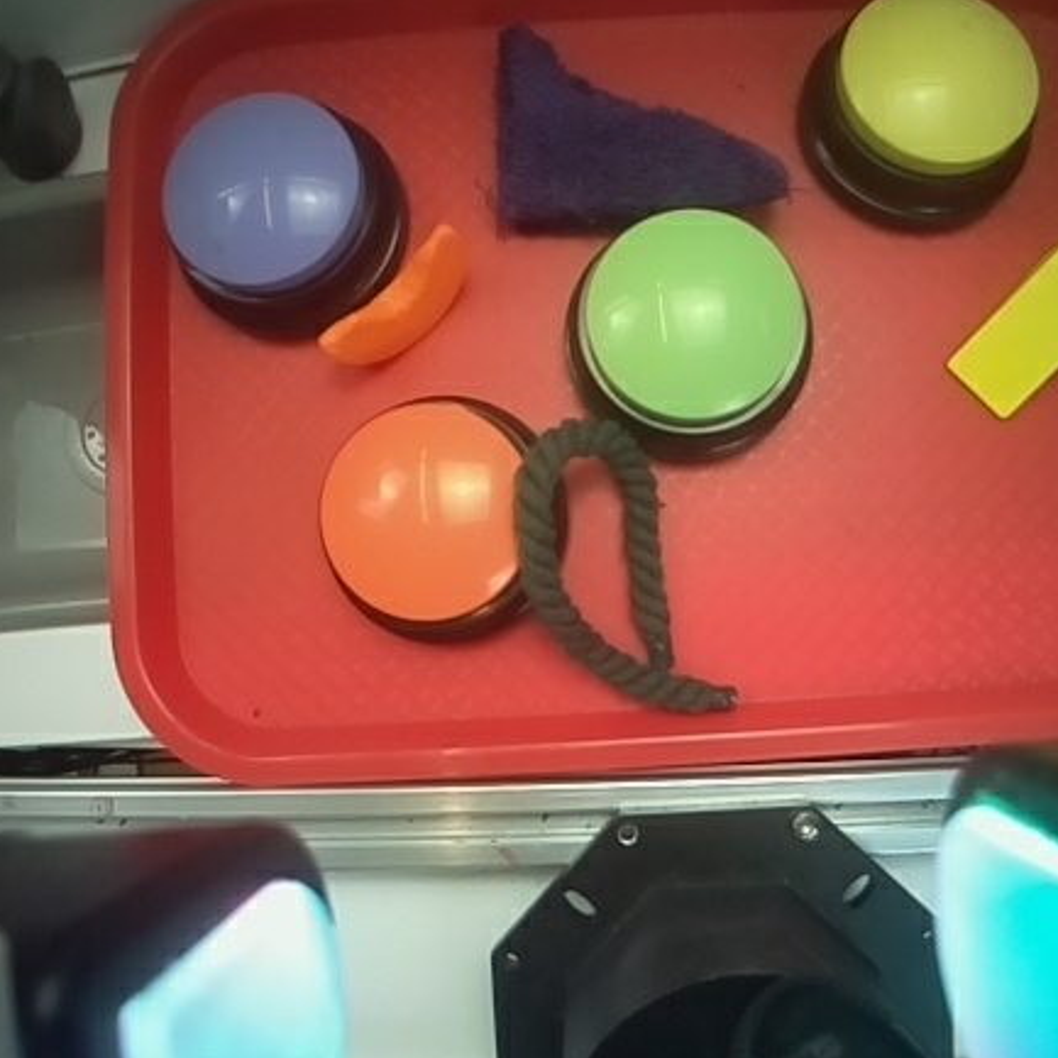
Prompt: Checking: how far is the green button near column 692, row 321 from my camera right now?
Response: 25.8 centimetres

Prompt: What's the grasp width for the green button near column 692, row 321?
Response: 7.8 centimetres

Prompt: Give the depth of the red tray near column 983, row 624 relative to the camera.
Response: 29.0 centimetres

